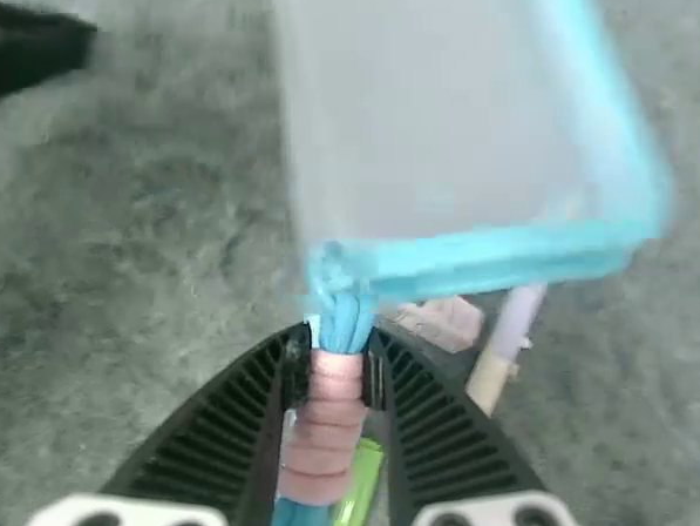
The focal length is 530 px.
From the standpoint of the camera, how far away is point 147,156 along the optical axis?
21.3 cm

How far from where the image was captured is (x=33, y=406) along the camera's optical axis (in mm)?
196

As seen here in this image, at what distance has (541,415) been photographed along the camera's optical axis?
0.702 ft

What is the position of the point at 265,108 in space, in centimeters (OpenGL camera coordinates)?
(-3.5, 6.4, -22.2)

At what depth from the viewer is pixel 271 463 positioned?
0.100m

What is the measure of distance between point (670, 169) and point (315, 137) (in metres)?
0.162

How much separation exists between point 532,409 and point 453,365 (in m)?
0.037

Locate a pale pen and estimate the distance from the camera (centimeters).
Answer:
(500,349), 21.4 centimeters

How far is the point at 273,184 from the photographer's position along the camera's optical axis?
0.217 metres

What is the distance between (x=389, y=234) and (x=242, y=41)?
104 millimetres

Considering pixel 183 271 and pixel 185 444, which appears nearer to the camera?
pixel 185 444

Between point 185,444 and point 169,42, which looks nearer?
point 185,444

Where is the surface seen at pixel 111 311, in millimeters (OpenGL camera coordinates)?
(-89, -18, -203)

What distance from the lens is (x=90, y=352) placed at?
200mm

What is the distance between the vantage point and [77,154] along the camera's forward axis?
0.211m

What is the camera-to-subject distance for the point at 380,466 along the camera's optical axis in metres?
0.203

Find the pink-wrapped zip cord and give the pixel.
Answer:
(326, 427)

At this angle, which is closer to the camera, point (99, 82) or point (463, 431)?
point (463, 431)
